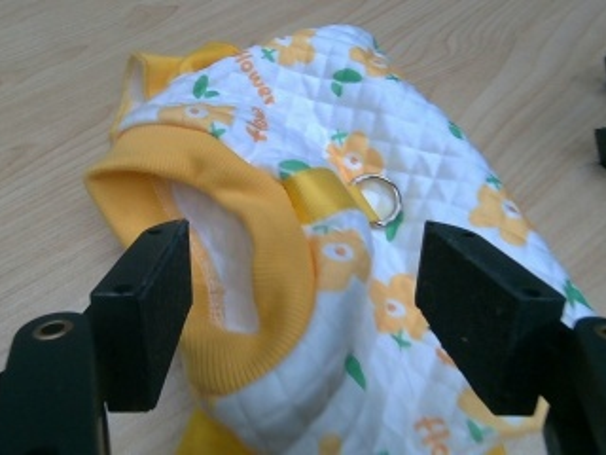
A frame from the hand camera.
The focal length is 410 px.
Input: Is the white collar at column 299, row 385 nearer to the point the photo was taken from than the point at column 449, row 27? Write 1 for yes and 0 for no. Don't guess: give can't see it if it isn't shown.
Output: can't see it
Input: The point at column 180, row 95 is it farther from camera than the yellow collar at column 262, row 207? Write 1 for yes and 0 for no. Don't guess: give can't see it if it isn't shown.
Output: 1
